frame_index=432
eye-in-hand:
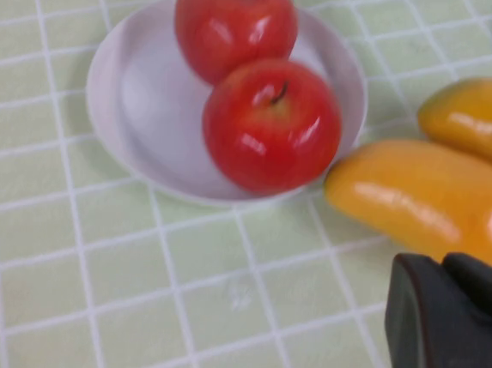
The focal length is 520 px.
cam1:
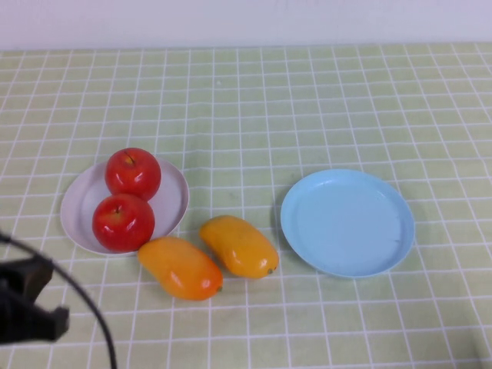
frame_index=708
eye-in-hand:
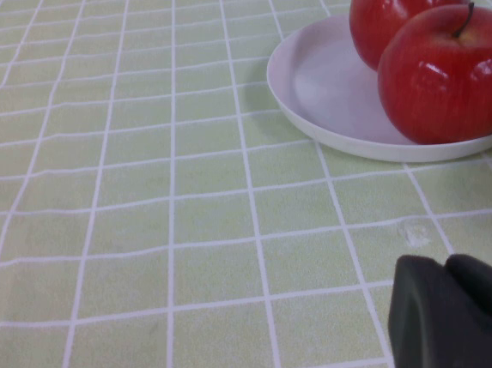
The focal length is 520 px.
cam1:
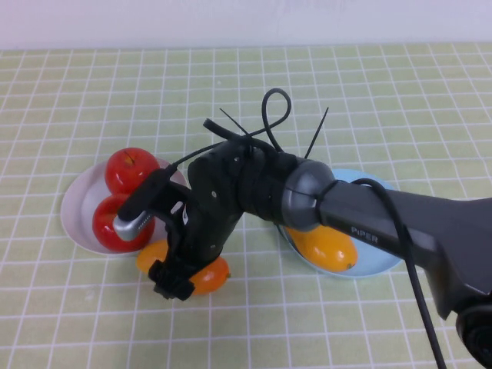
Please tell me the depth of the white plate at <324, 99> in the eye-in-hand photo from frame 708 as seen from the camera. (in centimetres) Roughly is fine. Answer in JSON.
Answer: {"answer_cm": 38}
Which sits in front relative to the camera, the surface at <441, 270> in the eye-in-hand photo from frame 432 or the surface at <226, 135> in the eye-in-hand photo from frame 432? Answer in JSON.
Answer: {"answer": "surface at <441, 270> in the eye-in-hand photo from frame 432"}
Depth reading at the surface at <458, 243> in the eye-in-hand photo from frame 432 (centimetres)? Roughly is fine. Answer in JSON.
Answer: {"answer_cm": 27}
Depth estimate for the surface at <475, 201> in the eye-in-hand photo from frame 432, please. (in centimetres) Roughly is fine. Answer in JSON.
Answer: {"answer_cm": 27}
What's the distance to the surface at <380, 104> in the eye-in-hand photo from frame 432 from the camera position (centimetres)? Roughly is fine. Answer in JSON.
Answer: {"answer_cm": 37}
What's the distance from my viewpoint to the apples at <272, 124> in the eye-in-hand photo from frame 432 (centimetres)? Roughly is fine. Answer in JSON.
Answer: {"answer_cm": 27}
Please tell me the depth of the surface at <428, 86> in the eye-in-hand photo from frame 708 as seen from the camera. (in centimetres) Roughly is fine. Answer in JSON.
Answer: {"answer_cm": 29}
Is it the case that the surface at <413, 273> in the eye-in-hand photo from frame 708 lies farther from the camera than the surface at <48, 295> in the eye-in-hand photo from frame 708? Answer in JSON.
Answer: {"answer": false}
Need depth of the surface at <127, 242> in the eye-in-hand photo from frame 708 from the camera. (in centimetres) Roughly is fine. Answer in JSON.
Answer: {"answer_cm": 30}
